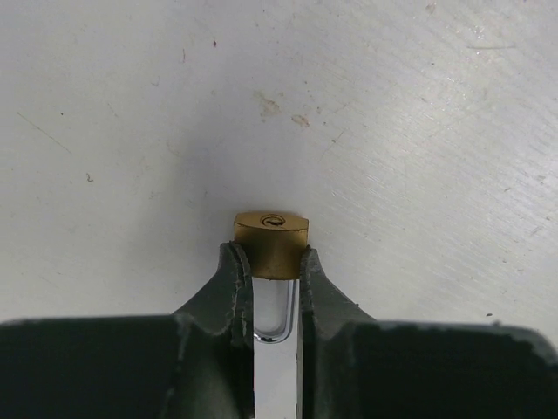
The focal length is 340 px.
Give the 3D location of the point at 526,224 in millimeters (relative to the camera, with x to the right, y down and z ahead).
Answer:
(103, 5, 141)

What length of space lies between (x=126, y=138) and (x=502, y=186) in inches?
5.89

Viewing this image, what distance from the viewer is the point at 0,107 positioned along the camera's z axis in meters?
0.13

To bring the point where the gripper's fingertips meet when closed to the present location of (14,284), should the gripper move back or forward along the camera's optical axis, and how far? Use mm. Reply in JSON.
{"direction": "forward", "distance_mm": 21}

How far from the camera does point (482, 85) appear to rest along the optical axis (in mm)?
118

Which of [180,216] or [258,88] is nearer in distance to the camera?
[258,88]

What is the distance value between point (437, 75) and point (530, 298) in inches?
4.51

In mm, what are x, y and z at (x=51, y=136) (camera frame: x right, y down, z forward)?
(-91, -30, 135)

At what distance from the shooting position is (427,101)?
122 millimetres

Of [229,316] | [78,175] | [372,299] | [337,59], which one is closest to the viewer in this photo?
[229,316]

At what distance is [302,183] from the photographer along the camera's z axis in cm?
13.8

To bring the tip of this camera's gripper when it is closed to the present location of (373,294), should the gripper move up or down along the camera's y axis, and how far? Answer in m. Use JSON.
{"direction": "down", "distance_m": 0.020}

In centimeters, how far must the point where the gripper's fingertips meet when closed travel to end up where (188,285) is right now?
4.9

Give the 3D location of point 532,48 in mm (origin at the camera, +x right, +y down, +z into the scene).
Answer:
(84, -55, 113)

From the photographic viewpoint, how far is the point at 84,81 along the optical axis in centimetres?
12.5

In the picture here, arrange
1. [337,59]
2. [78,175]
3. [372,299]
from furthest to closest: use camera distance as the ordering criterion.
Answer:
1. [372,299]
2. [78,175]
3. [337,59]

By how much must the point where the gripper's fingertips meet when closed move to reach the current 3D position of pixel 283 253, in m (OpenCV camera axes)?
(0.002, -0.002, -0.015)

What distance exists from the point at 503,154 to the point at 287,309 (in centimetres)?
11.2

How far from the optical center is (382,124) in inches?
4.97

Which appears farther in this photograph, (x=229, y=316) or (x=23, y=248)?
(x=23, y=248)

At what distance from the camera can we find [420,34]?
4.44 inches

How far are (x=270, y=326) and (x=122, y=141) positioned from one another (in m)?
0.11

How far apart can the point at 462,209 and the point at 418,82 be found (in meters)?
0.06

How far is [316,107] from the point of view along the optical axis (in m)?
0.12

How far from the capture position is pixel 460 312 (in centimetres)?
16.3

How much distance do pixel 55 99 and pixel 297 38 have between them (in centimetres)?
9.4
